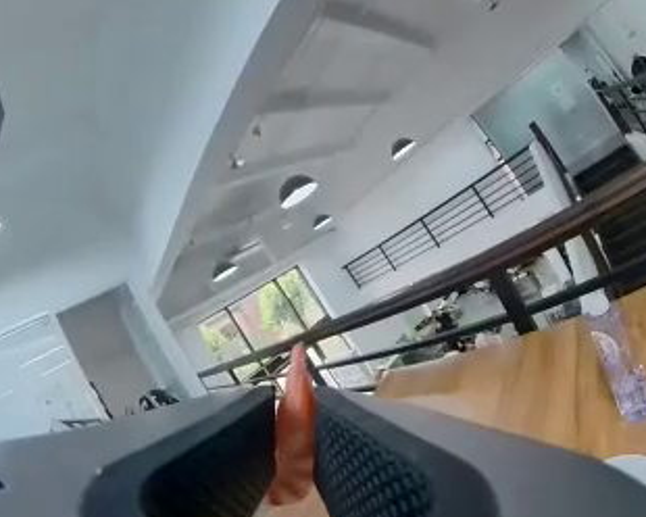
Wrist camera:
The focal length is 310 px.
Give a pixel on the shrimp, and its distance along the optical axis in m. <294, 434>, 0.11 m
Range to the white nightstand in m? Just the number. no white nightstand in view
